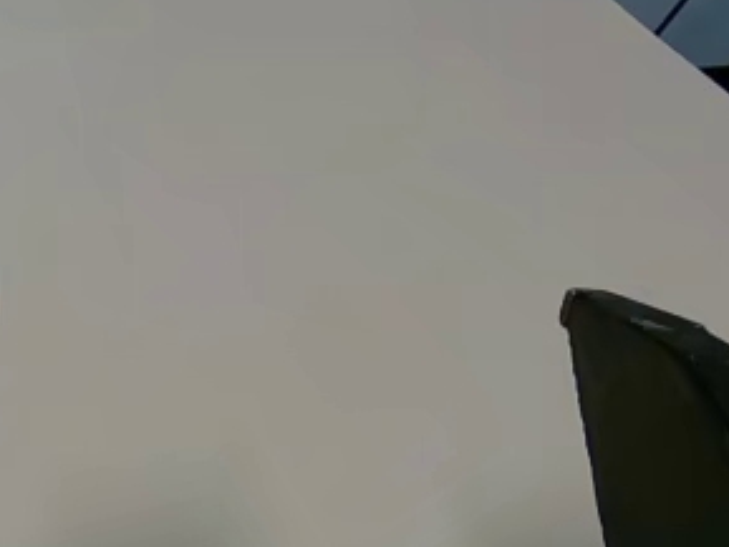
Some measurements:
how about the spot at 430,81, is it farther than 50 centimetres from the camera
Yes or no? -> No
